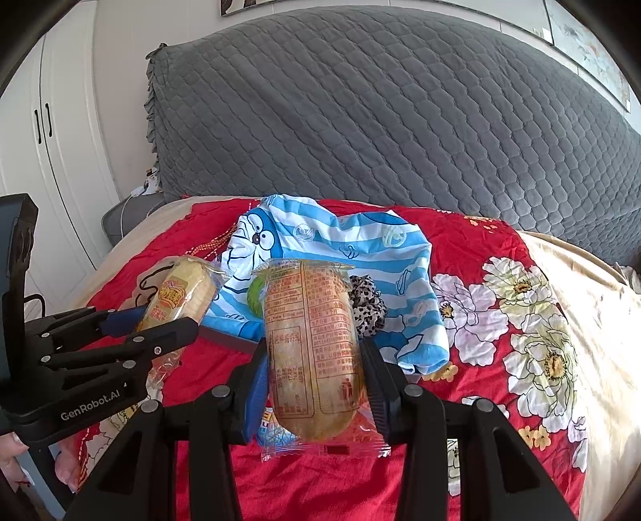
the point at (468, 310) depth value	28.9 centimetres.
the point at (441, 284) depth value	33.3 centimetres.
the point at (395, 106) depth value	44.8 centimetres.
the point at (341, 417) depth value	8.2 centimetres.
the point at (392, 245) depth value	34.9 centimetres.
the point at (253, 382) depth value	8.3 centimetres.
